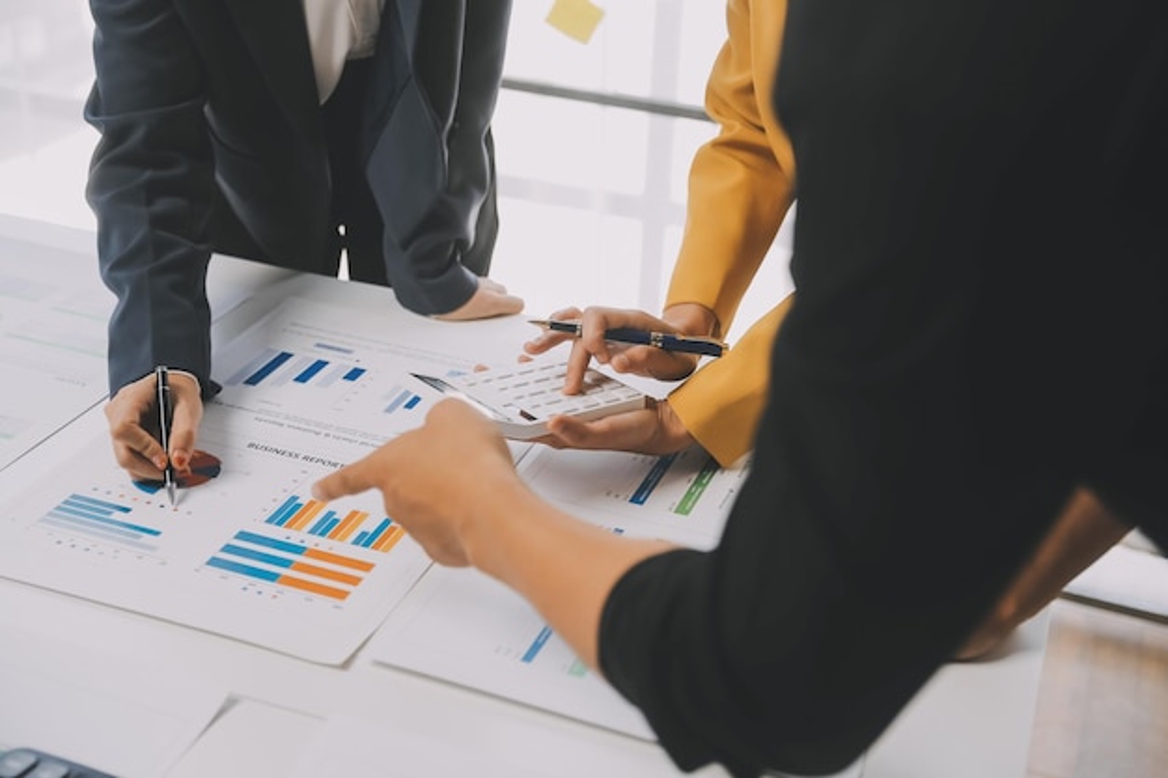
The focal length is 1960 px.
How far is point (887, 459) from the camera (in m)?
0.86
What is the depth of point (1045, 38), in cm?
82.3
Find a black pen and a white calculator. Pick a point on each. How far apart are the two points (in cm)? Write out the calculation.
Black pen: pixel (642, 338), depth ≈ 140.1 cm
White calculator: pixel (538, 396), depth ≈ 136.7 cm
Gap in the image plane ≈ 8.5 cm
Depth gap = 140.1 − 136.7 = 3.4 cm
Distance = √(gap in the image plane² + depth gap²) = √(8.5² + 3.4²) = 9.2 cm
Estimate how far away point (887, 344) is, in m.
0.85
